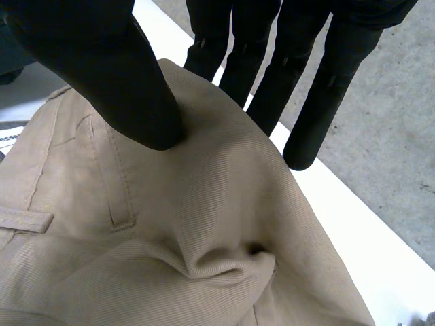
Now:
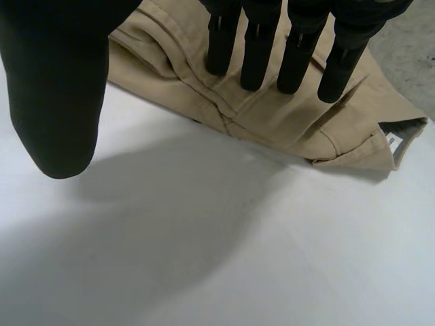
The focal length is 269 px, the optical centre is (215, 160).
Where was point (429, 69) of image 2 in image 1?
[334, 135]
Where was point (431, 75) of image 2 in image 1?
[335, 140]
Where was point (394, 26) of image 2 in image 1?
[304, 96]
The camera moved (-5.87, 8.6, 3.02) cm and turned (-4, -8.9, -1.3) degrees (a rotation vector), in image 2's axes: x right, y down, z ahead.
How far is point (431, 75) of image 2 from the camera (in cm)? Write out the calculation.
Same point in image 1: (335, 140)
Lens distortion: small
Corrected for the turn = (335, 140) rotated by (4, 8.9, 1.3) degrees = (391, 122)
Parallax in y = 122 - 75 = 47 px
Pixels from centre = 122 - 160 = -38 px
Depth = (focal length * move down - pixels from centre * move ahead) / parallax = (269 * 8.6 - (-38) * 3.02) / 47 = (2313.4 - (-114.76)) / 47 = 2428.16 / 47 = 51.7 cm
